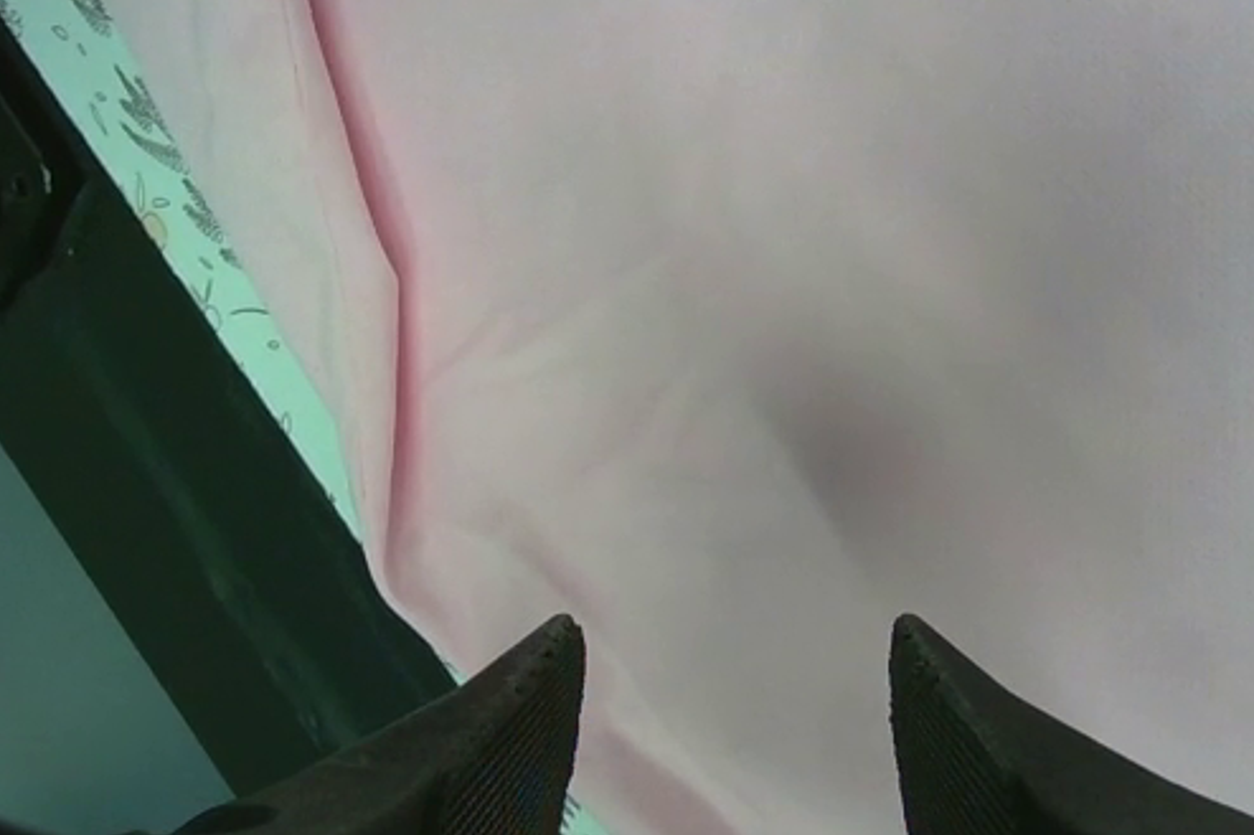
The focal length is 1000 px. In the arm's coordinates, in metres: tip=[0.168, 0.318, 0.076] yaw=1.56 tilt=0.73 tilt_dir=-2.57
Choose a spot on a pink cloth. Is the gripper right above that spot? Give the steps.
Pink cloth: pixel (767, 272)
Going straight down, the gripper lands at: (870, 529)
Error right in the image ≈ -0.023 m
Error up in the image ≈ 0.051 m
Image right, in the arm's axes = (cos(yaw), sin(yaw)) = (cos(1.56), sin(1.56)) = (0.011, 1.000)
Image up, in the arm's axes = (-sin(yaw), cos(yaw)) = (-1.000, 0.011)
Move = error right × image right + error up × image up = -0.023 × (0.011, 1.000) + 0.051 × (-1.000, 0.011) = (-0.051, -0.022) m
New position = tip + move = (0.168, 0.318) + (-0.051, -0.022) = (0.117, 0.296) m
Distance to move = √((-0.051)² + (-0.022)²) = 0.056 m
Lined up (within 0.02 m)? 0.056 ≥ 0.02, so no
